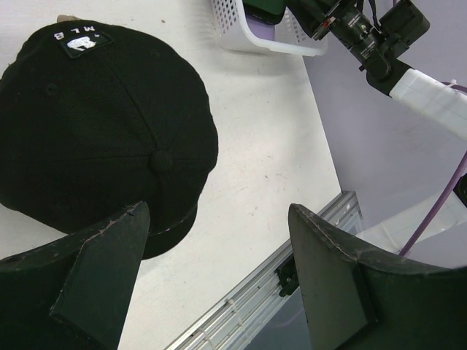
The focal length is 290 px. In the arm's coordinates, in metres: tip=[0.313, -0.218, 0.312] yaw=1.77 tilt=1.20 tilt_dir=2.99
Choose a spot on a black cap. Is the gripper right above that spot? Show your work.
Black cap: pixel (107, 129)
Going straight down, the gripper lands at: (73, 220)
Offset right in the picture ≈ -0.038 m (measured parallel to the ground, though from here the point appears right of the landing spot)
Offset up in the picture ≈ 0.053 m
Picture right, in the arm's axes = (cos(yaw), sin(yaw)) = (cos(1.77), sin(1.77)) = (-0.198, 0.980)
Picture up, in the arm's axes = (-sin(yaw), cos(yaw)) = (-0.980, -0.198)
Move = offset right × picture right + offset up × picture up = -0.038 × (-0.198, 0.980) + 0.053 × (-0.980, -0.198) = (-0.044, -0.048) m
New position = tip + move = (0.313, -0.218) + (-0.044, -0.048) = (0.269, -0.266) m
Distance to move = √((-0.044)² + (-0.048)²) = 0.065 m
Lined up (within 0.02 m)? 0.065 ≥ 0.02, so no
